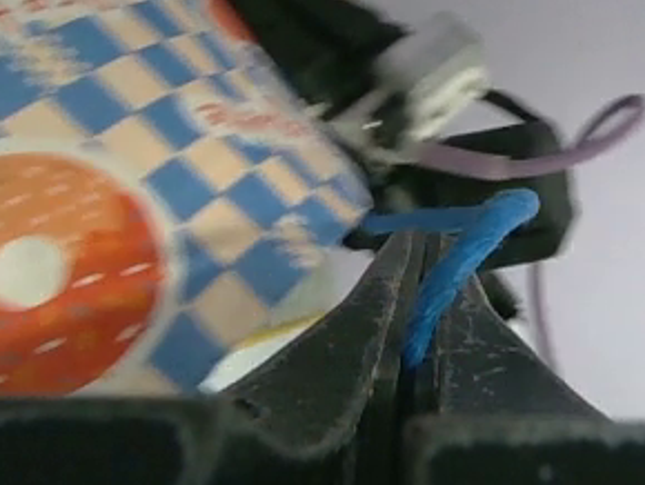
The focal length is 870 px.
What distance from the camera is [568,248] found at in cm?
89.3

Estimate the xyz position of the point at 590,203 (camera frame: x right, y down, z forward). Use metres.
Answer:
(0.277, -0.039, 0.877)

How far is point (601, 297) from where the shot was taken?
34.89 inches

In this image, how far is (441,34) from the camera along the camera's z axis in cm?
36.3

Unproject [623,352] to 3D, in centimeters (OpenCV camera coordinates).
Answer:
(31.2, 11.5, 88.5)

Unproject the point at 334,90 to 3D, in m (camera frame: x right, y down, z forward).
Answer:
(0.006, -0.070, 0.400)

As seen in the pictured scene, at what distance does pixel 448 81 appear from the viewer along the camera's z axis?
0.358 meters

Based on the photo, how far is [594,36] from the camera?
0.850 metres

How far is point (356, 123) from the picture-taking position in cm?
39.7

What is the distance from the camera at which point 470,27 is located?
2.987ft

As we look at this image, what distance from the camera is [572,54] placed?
2.834 ft

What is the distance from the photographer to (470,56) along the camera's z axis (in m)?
0.359

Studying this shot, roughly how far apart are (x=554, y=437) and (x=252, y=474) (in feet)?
0.054
